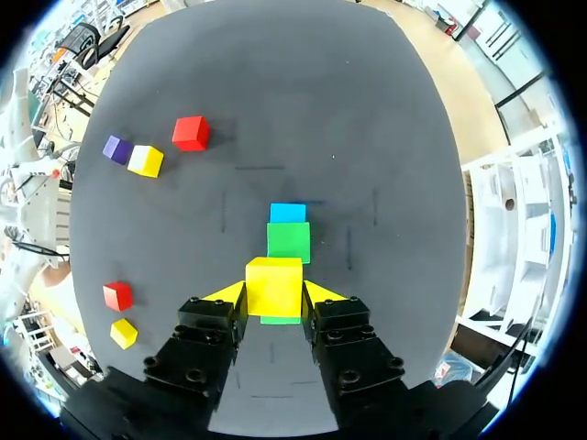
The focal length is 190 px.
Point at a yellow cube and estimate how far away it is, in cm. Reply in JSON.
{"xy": [145, 160], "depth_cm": 16.9}
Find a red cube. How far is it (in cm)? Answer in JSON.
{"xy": [193, 130], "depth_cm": 17.2}
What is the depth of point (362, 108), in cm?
20.5
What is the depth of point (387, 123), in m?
0.204
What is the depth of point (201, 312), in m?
0.070
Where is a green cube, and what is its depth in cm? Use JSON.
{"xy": [288, 238], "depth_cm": 13.5}
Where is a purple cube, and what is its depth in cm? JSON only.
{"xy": [119, 150], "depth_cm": 17.8}
